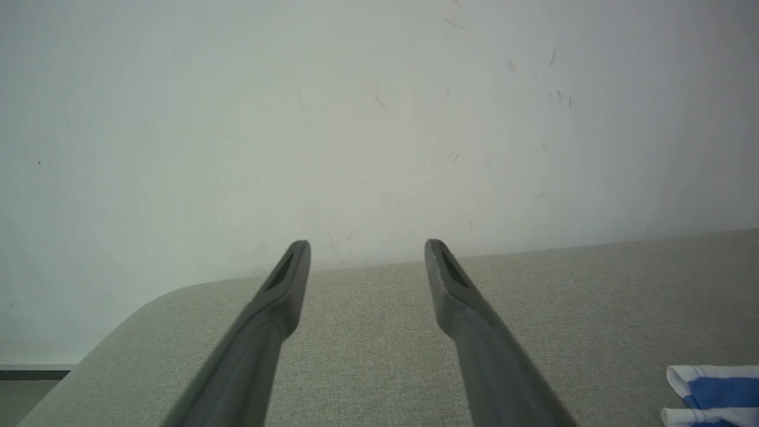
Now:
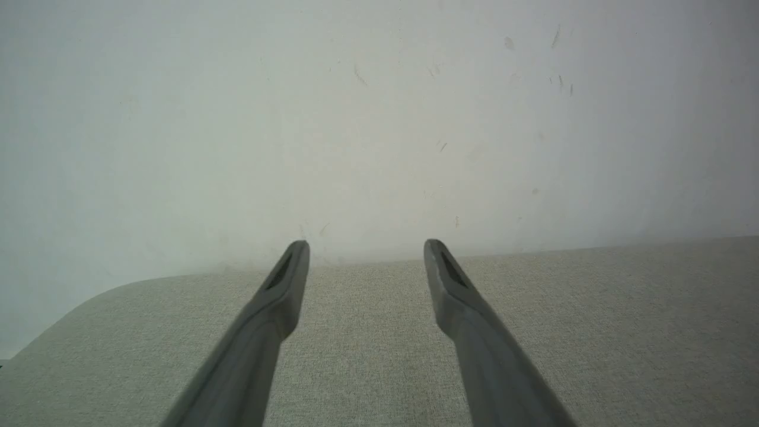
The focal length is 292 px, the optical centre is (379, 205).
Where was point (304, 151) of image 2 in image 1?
[333, 166]
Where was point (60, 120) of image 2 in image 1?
[124, 147]
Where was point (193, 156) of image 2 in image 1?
[238, 174]
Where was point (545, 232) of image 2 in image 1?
[554, 232]
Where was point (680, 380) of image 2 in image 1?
[662, 344]
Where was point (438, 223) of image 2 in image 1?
[452, 227]
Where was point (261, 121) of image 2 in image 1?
[297, 142]
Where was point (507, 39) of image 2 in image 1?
[509, 62]
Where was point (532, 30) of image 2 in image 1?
[531, 53]
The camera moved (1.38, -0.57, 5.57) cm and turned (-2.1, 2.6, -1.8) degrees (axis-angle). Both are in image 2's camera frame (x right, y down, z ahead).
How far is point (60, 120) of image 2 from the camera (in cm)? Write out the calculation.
Match in image 1: (124, 147)
Lens distortion: too large to triangulate
Estimated depth ≈ 39.4 cm
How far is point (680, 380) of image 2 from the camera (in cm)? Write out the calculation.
Match in image 1: (662, 344)
Lens distortion: too large to triangulate
Estimated depth ≈ 17.7 cm
